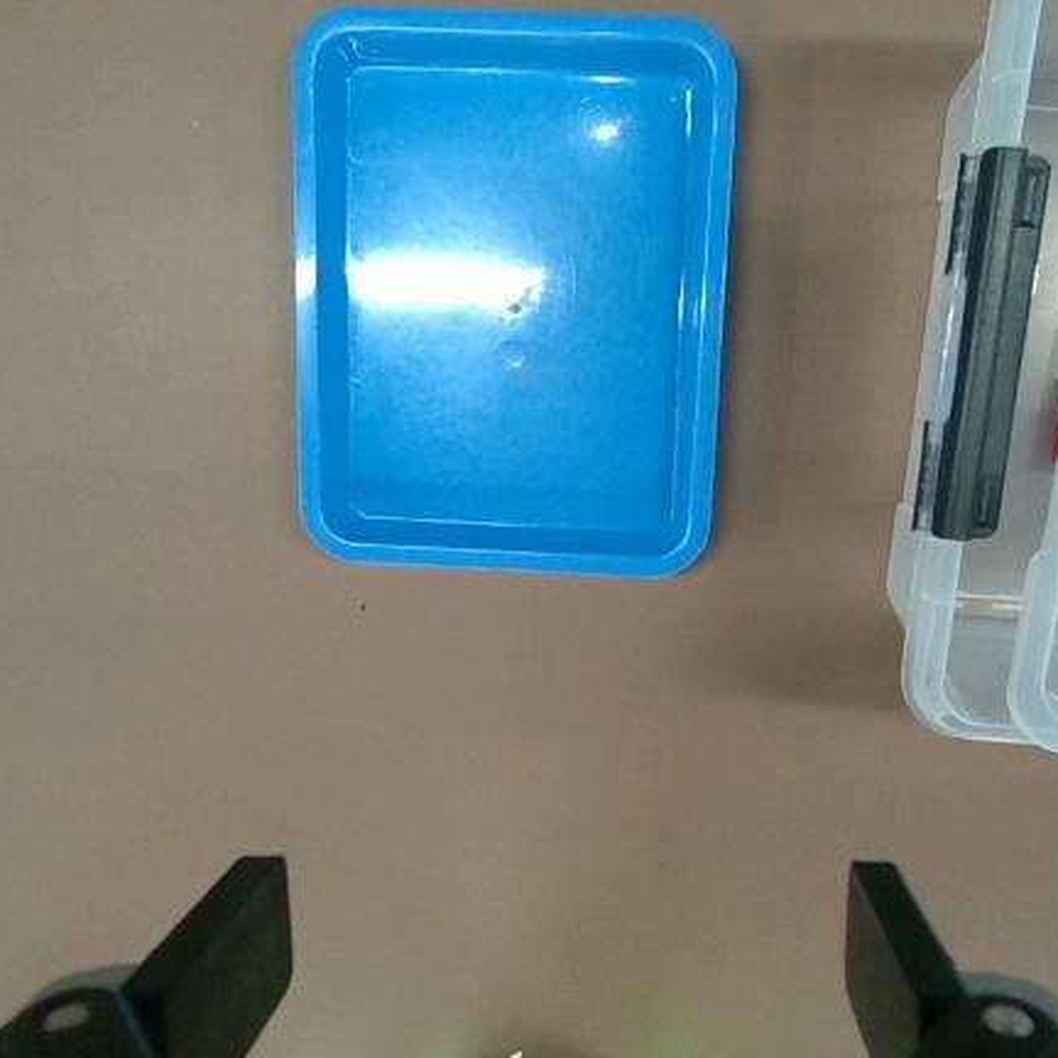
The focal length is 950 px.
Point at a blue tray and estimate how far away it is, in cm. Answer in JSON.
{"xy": [513, 175], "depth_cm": 59.2}
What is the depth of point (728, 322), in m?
0.607
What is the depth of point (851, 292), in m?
0.601
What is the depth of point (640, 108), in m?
0.581
